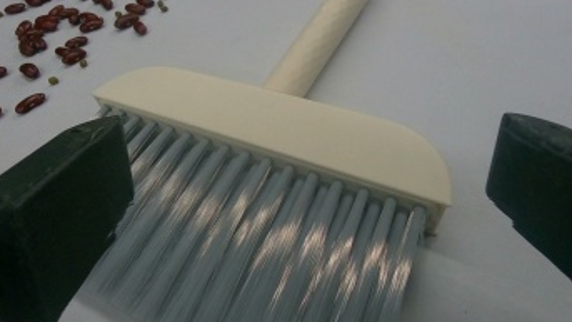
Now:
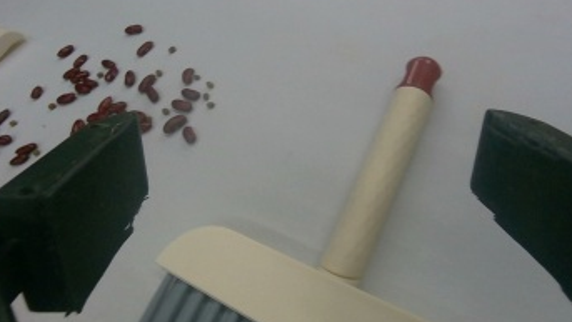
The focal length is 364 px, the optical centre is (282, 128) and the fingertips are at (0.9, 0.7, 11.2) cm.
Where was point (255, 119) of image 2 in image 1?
[207, 17]
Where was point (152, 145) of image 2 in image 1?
[103, 39]
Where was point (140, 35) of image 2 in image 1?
out of view
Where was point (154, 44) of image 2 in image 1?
out of view
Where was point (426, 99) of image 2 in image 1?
out of view
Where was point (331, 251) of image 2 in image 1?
[274, 79]
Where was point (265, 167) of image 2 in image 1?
[213, 47]
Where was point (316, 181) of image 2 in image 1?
[260, 52]
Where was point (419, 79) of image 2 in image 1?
out of view
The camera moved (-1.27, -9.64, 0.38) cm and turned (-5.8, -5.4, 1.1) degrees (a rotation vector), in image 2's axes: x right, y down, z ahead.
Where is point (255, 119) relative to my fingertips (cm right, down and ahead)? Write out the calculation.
Match in image 1: (207, 17)
Lens distortion: small
Corrected for the turn = (207, 17) rotated by (5.8, 5.4, -1.1) degrees = (238, -21)
Shift in y = -21 - 119 = -140 px
Pixels from centre = -21 - 128 = -149 px
Depth = (focal length · move down - pixels from centre · move ahead) / shift = (364 · (-9.64) - (-149) · 0.38) / (-140) = (-3508.96 - (-56.62)) / (-140) = -3452.34 / (-140) = 24.7 cm
Right of the camera = (x - centre x) · depth / focal length = (255 - 282) · 24.7 / 364 = -1.8 cm
Down from the camera = (y - centre y) · depth / focal length = (119 - 128) · 24.7 / 364 = -0.6 cm
Offset = (right, down, depth) - fingertips = (-1.8, -0.6, 24.7) - (0.9, 0.7, 11.2) = (-2.7, -1.3, 13.5) cm
Between the fingers? no
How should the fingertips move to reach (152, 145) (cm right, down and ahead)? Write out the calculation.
Match in image 1: (103, 39)
Lens distortion: small
Corrected for the turn = (103, 39) rotated by (5.8, 5.4, -1.1) degrees = (137, 7)
Shift in y = 7 - 145 = -138 px
Pixels from centre = 7 - 128 = -121 px
Depth = (focal length · move down - pixels from centre · move ahead) / shift = (364 · (-9.64) - (-121) · 0.38) / (-138) = (-3508.96 - (-45.98)) / (-138) = -3462.98 / (-138) = 25.1 cm
Right of the camera = (x - centre x) · depth / focal length = (152 - 282) · 25.1 / 364 = -9.0 cm
Down from the camera = (y - centre y) · depth / focal length = (145 - 128) · 25.1 / 364 = 1.2 cm
Offset = (right, down, depth) - fingertips = (-9.0, 1.2, 25.1) - (0.9, 0.7, 11.2) = (-9.9, 0.5, 13.9) cm
Between the fingers? no
